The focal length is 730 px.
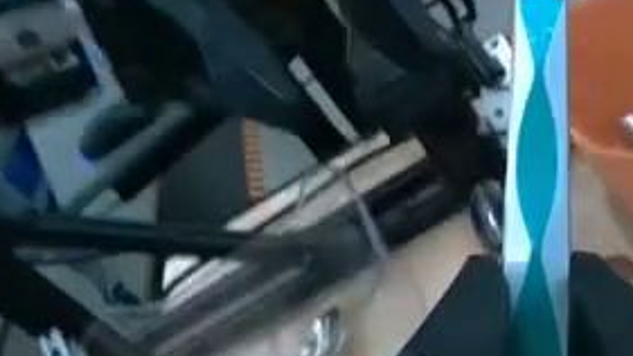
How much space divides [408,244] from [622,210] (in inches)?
7.56

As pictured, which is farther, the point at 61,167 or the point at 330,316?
the point at 61,167

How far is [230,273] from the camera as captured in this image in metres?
0.72

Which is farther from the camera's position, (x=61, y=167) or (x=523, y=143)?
(x=61, y=167)

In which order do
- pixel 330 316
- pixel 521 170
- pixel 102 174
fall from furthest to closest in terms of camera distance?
pixel 102 174, pixel 330 316, pixel 521 170

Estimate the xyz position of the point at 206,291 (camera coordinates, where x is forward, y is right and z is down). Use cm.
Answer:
(72.5, -10.0, 10.8)

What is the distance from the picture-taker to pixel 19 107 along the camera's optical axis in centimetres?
23.6

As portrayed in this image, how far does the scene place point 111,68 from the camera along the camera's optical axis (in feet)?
0.76

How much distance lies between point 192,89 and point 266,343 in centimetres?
46.0

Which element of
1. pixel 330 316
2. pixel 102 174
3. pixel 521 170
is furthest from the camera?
pixel 102 174

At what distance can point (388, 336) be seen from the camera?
0.57 m

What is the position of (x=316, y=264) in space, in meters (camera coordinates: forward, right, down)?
(0.661, 0.003, 0.077)

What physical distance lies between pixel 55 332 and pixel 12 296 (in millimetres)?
50

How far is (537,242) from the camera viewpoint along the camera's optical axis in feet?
0.32

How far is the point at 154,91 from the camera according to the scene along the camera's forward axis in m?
0.24

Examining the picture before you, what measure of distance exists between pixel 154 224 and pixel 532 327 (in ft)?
1.85

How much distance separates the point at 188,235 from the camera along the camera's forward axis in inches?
25.07

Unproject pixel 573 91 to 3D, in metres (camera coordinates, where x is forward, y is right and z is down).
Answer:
(0.543, 0.199, -0.067)

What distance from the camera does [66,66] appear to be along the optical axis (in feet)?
0.78

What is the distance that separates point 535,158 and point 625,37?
493 mm

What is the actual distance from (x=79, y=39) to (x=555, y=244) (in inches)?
6.97

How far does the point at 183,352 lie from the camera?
705 mm
